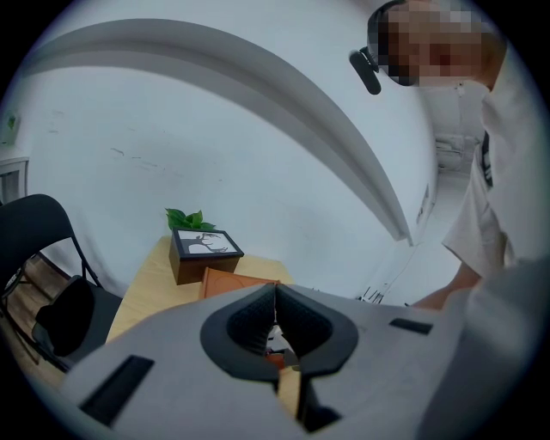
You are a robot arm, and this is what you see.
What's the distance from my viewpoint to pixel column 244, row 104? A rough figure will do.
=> 41 centimetres
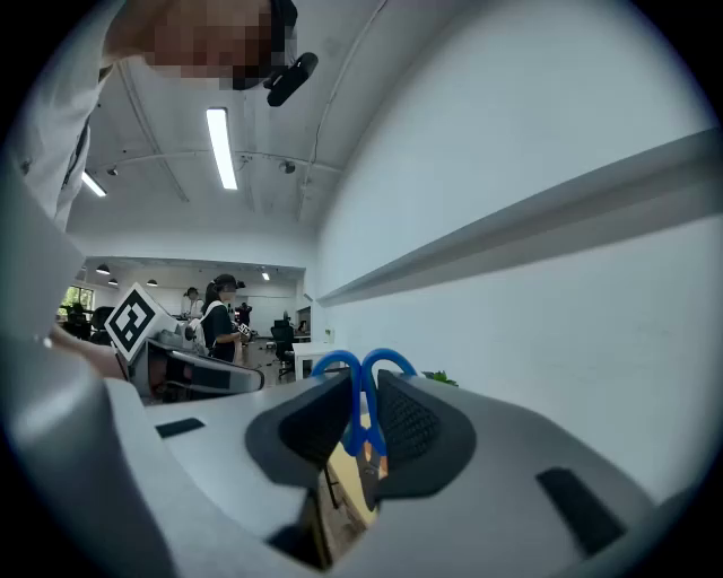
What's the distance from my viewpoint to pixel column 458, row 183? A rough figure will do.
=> 60 centimetres
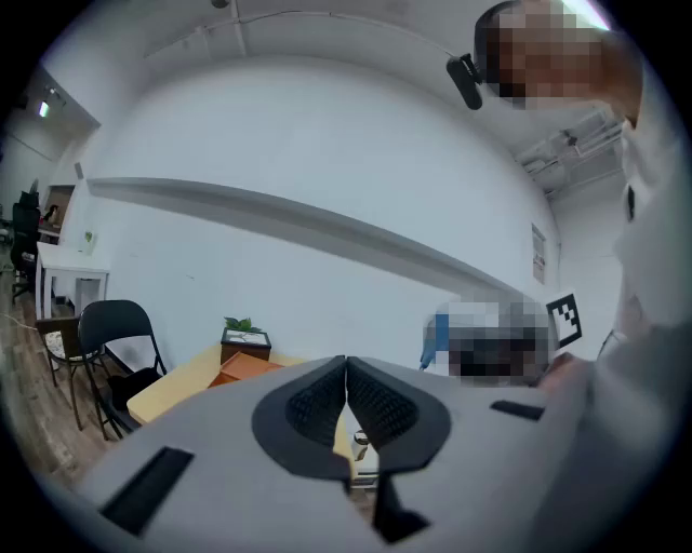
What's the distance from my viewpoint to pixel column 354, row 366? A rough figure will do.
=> 10 centimetres
